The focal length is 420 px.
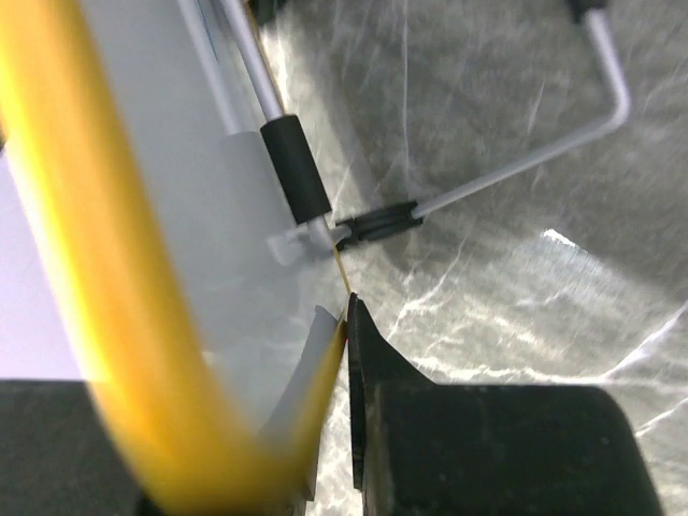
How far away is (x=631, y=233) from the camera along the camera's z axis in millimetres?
139

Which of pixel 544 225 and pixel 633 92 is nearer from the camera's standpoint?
pixel 633 92

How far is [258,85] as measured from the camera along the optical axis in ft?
0.448

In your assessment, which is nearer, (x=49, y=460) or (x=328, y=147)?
(x=49, y=460)

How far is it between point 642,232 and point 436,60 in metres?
0.104

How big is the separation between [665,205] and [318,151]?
0.186m

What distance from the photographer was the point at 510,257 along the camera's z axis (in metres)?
0.178

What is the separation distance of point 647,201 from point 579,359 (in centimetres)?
6.7

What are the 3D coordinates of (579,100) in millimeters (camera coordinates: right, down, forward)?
(76, -52, 139)

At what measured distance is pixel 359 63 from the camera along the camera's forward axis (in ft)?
0.703

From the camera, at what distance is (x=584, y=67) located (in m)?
0.136

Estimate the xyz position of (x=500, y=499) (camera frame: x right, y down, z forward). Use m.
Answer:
(0.010, 0.017, 0.029)

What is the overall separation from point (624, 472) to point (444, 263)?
7.08 inches

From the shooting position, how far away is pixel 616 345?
0.501ft

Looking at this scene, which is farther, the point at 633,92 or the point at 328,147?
the point at 328,147

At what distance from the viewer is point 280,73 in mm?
273

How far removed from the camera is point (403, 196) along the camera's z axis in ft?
0.712
